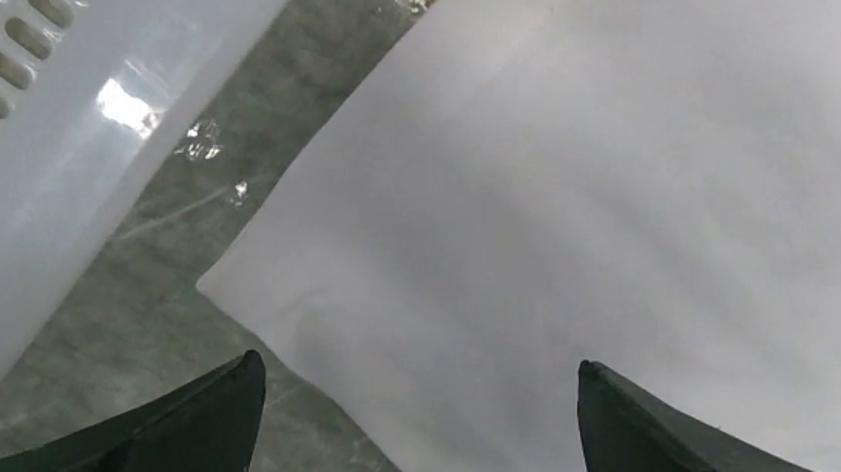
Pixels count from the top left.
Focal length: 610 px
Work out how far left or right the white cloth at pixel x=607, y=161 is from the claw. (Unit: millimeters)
Right: 52 mm
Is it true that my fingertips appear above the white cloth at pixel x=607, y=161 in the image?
No
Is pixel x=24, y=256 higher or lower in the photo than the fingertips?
Higher
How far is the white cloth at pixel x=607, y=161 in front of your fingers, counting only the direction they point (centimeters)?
5.9 cm
